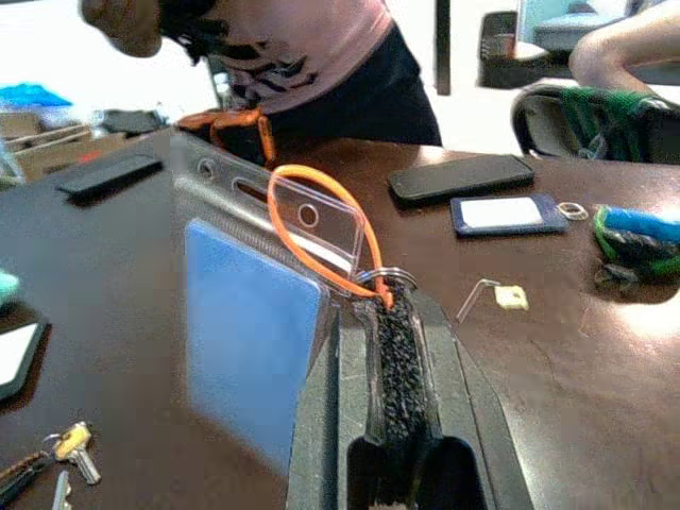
the surface at (422, 342) z-depth = 0.082 m
distance from camera to the surface at (417, 463) = 0.069 m
larger camera distance the surface at (46, 317) or the surface at (617, 149) = the surface at (617, 149)
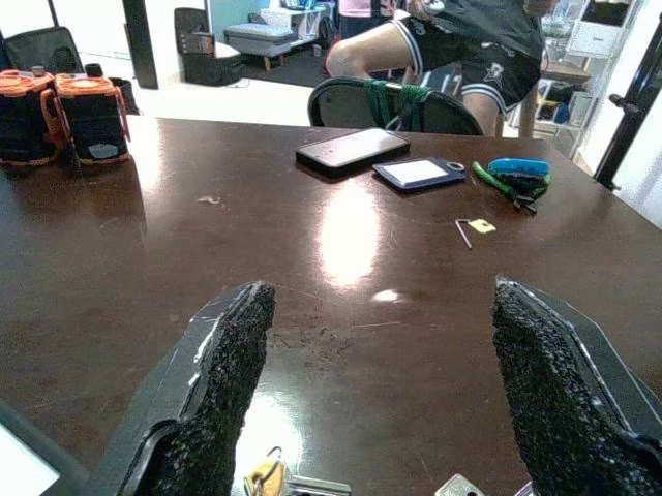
the brass key at (271, 478) z-depth = 0.209 m
distance from camera to the surface at (193, 142) = 0.599 m
larger camera distance the surface at (363, 321) or the surface at (594, 342) = the surface at (363, 321)
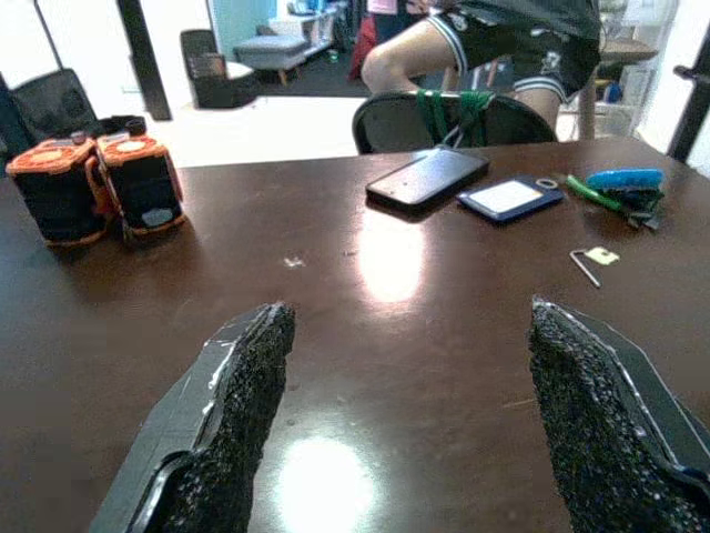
the surface at (284, 430) z-depth = 0.273 m
distance from camera to the dark phone at (427, 178) = 0.553 m
larger camera distance the surface at (446, 290) or the surface at (430, 30) = the surface at (430, 30)
